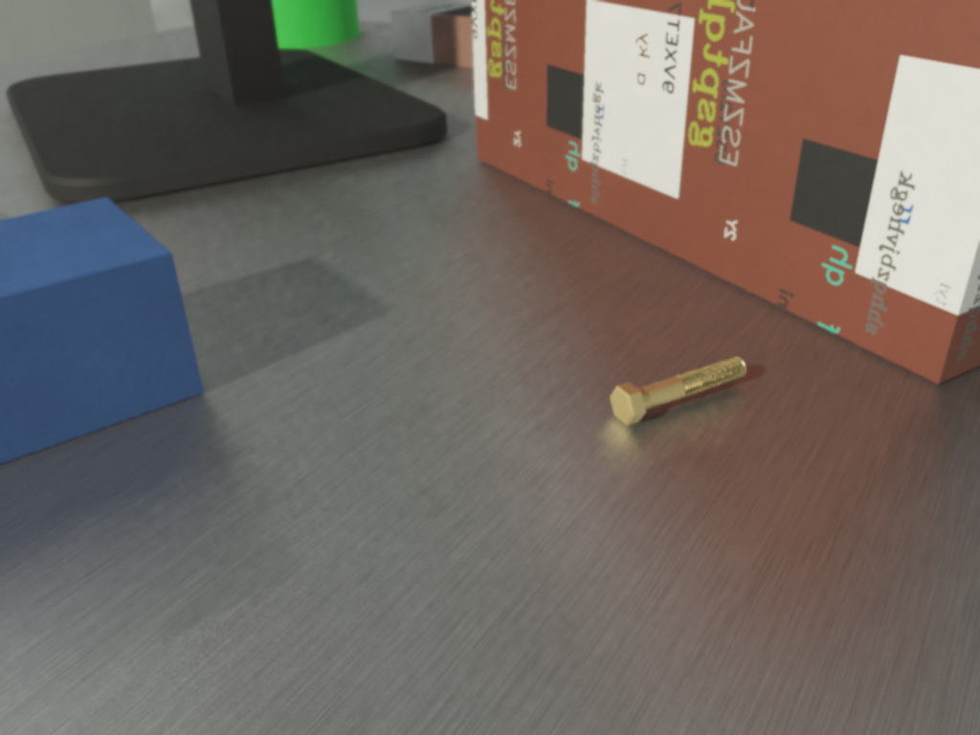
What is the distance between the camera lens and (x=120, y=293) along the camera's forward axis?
0.18m

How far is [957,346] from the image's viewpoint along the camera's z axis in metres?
0.19

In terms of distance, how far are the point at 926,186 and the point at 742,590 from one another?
0.332 ft

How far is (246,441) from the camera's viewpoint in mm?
185

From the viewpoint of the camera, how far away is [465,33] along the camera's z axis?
0.50 m

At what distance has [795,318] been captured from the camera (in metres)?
0.23

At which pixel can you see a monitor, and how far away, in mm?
(211, 116), 389 mm

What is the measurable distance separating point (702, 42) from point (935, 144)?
0.239ft

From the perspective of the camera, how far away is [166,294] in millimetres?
187

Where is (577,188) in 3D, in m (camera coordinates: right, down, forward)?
(0.030, -0.062, 0.299)

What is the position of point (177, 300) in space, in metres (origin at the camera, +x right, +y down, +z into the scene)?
(-0.069, -0.015, 0.189)

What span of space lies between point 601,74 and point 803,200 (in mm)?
86

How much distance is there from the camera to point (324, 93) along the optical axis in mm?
423

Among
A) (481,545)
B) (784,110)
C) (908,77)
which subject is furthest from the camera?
(784,110)

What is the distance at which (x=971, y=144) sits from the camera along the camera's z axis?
0.17 meters

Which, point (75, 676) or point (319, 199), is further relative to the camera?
point (319, 199)

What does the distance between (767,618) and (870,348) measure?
0.319 feet

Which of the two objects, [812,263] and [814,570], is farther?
[812,263]
